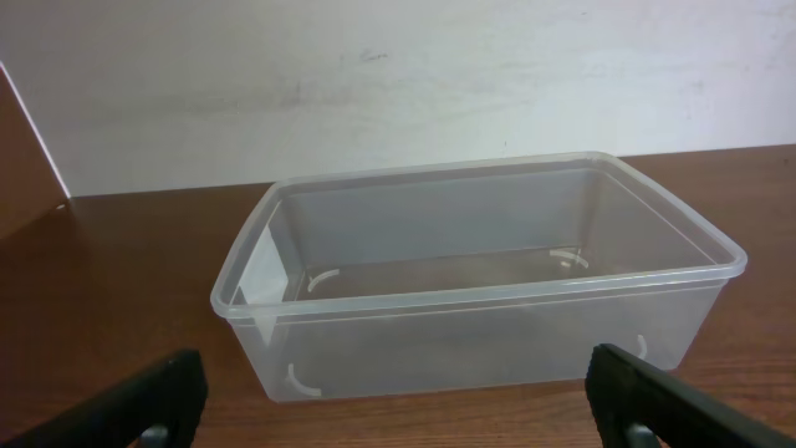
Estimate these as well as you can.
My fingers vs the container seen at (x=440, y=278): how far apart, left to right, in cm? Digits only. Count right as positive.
4.1
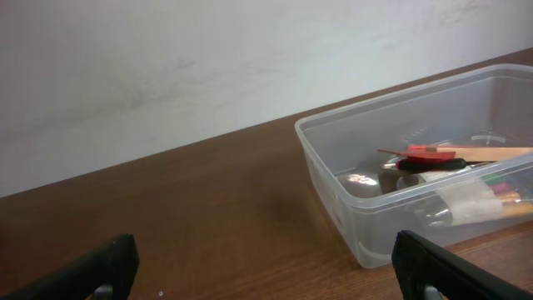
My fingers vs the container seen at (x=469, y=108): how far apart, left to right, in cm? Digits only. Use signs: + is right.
29.6
